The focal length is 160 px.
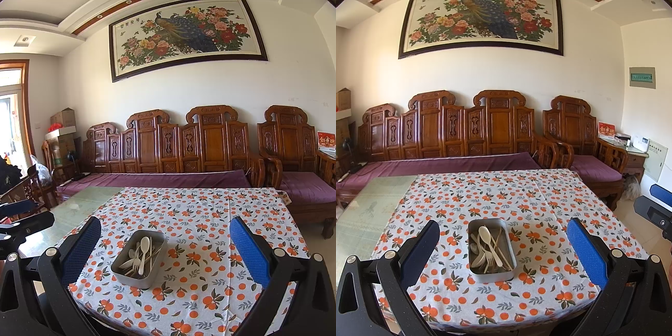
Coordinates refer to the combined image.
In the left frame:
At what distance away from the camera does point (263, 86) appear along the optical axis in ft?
4.04

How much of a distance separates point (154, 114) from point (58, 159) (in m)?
1.43

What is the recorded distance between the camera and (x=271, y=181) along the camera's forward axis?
968 millimetres

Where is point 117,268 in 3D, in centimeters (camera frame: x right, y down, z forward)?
(-15.1, 29.9, 39.0)

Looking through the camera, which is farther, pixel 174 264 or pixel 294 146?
pixel 294 146

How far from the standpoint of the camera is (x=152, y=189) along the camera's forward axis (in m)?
1.00

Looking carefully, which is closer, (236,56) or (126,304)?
(126,304)

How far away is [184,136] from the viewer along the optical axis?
1584 millimetres

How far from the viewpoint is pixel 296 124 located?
1158mm

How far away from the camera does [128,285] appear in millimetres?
353

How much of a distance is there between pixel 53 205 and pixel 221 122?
2.24 m

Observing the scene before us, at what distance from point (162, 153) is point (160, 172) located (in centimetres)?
19.8

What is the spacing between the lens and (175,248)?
1.637 feet

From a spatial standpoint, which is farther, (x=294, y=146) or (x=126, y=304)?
(x=294, y=146)

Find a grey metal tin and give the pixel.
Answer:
[121,273]

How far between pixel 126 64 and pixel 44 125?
61.00 inches

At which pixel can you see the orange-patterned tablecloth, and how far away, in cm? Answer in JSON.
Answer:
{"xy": [192, 207], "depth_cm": 74.7}

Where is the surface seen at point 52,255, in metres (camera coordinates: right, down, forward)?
(-0.063, 0.047, 0.060)

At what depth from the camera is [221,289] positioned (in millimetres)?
310
